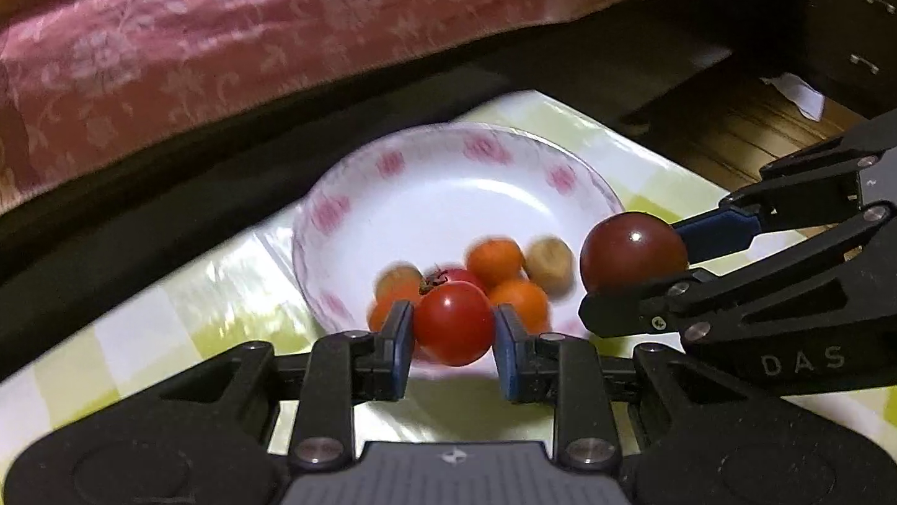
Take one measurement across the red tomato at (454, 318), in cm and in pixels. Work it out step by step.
Physical size ≈ 2.7 cm
Opposite edges: (454, 281), (454, 365)
Apparent size = 365 − 281 = 84 px
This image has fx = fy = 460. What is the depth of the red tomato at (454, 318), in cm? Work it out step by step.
Distance from the camera = focal length × physical size ÷ apparent size = 460 × 2.7 ÷ 84 = 14.8 cm
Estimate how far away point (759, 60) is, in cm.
117.8
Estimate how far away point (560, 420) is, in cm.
7.1
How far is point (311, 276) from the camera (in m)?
0.228
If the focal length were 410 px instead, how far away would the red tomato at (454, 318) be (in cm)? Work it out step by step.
Distance from the camera = focal length × physical size ÷ apparent size = 410 × 2.7 ÷ 84 = 13.2 cm
